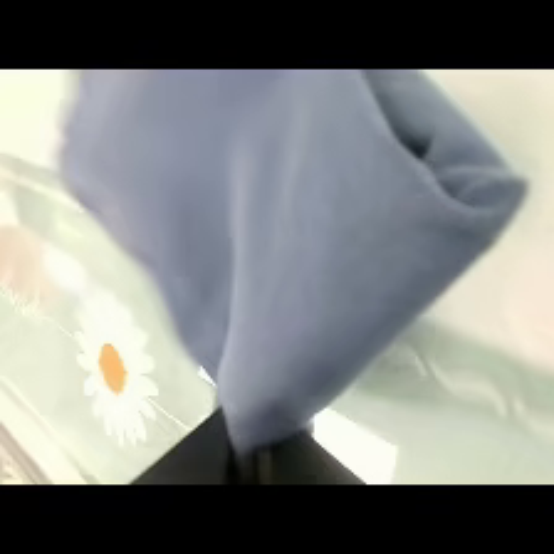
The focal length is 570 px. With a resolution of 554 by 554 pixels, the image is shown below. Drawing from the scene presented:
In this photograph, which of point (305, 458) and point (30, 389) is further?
point (30, 389)

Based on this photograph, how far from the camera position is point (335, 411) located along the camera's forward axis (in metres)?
0.287

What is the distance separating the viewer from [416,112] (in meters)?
0.221

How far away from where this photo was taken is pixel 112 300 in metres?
0.446

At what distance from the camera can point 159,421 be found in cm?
42.2

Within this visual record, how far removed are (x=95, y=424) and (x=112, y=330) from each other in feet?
0.350

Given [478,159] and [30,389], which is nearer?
[478,159]

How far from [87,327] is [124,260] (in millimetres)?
99

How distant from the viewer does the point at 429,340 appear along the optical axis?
23.7 centimetres

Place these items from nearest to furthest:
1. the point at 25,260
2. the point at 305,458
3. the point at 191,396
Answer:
the point at 305,458 < the point at 191,396 < the point at 25,260

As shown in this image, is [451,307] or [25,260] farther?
[25,260]

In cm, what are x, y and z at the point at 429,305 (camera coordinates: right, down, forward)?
(7.8, -0.1, 23.5)

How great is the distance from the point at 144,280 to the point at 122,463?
0.175m

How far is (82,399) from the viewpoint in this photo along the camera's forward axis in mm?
519

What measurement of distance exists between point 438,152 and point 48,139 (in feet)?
1.194

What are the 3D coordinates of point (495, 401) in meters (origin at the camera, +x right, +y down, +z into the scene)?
(0.099, 0.036, 0.219)

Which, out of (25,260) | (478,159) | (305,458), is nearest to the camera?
(305,458)

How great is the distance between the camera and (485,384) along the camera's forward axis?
0.221m

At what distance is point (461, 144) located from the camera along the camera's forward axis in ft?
0.692

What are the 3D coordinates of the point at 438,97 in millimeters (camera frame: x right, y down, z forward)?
(75, -79, 214)

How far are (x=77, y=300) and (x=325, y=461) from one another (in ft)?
1.282

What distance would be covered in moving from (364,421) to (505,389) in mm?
74

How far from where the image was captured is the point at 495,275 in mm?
211
